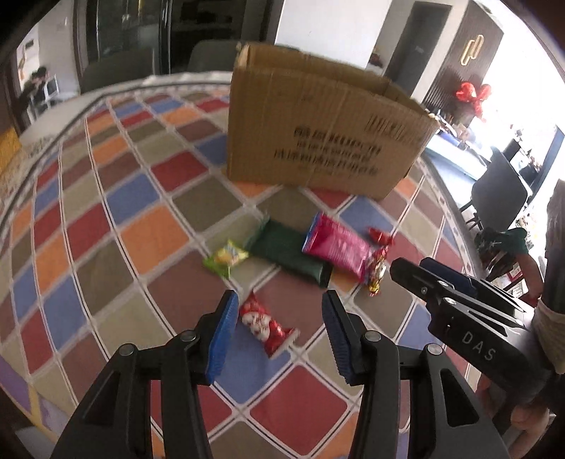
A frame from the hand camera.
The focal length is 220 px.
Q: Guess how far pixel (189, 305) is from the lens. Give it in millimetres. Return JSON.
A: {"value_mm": 182}
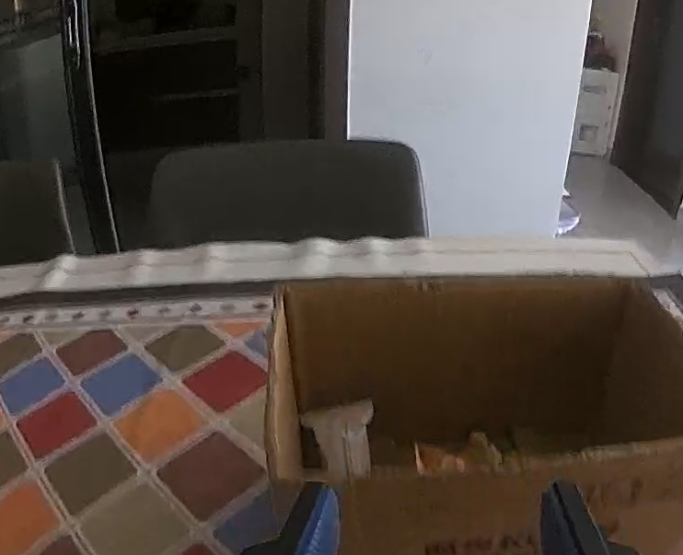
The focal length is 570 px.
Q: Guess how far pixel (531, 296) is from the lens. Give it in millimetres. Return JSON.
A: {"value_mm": 340}
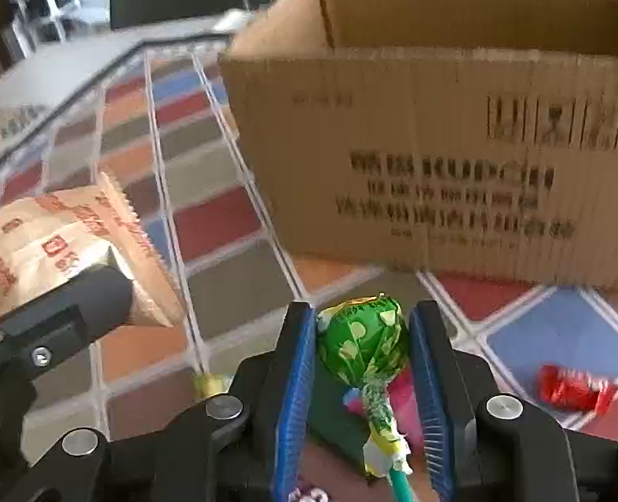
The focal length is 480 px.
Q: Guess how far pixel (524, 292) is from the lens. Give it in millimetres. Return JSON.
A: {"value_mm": 268}
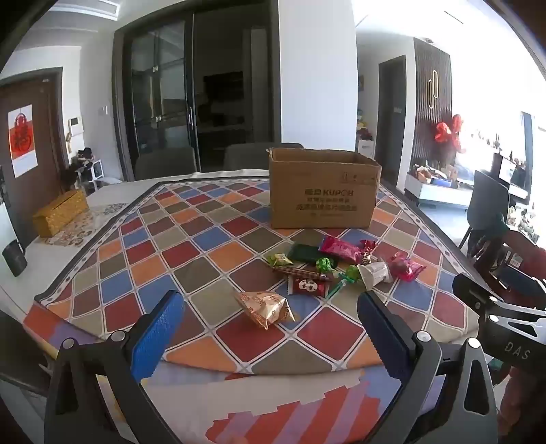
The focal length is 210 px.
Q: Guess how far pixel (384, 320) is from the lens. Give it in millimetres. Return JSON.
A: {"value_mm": 76}
